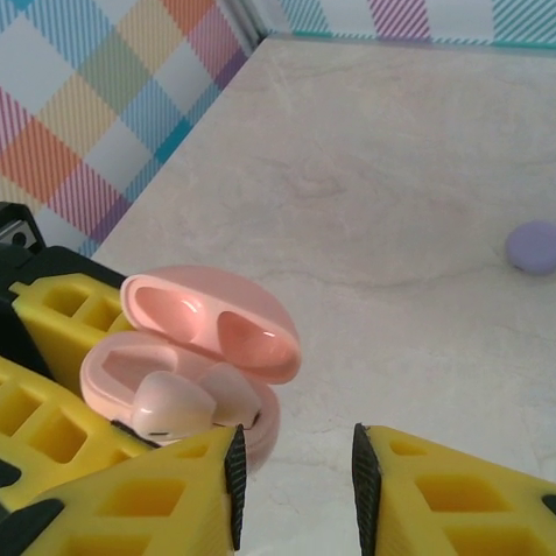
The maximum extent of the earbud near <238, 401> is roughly 0.015 meters.
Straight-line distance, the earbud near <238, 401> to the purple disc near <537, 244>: 0.381 meters.
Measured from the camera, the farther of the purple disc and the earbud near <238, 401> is the purple disc.
